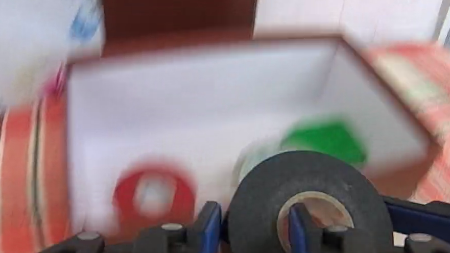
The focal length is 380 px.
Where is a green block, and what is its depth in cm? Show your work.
Location: (329, 136)
Opposite edges: (292, 129), (364, 146)
Span in the image = sqrt((364 - 292)^2 + (146 - 129)^2) = 74 px
Actual span ≈ 7.8 cm
Depth = focal length * actual span / span in the image = 380 * 7.8 / 74 = 40.1 cm
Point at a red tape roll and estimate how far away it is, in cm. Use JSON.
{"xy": [150, 194], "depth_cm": 31.4}
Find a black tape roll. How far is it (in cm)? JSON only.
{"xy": [287, 176], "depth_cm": 14.9}
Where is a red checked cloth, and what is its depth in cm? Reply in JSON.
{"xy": [6, 161], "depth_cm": 32.6}
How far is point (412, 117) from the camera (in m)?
0.31
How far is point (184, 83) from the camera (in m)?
0.37
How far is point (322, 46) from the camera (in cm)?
39.6
